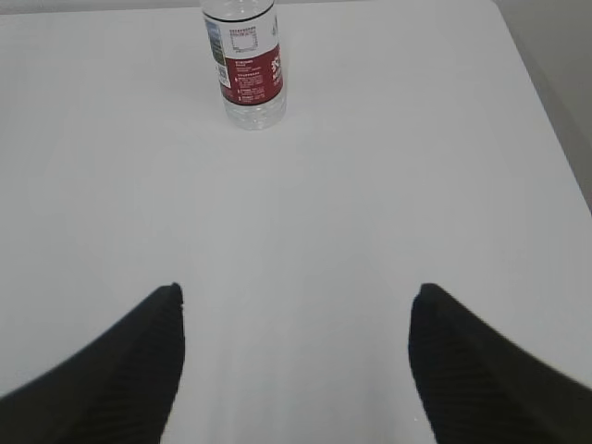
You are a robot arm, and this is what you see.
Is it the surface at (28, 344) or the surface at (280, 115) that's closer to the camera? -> surface at (28, 344)
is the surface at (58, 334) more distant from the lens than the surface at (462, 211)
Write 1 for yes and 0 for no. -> 0
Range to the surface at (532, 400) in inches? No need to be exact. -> 3
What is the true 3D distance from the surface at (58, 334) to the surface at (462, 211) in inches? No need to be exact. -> 13
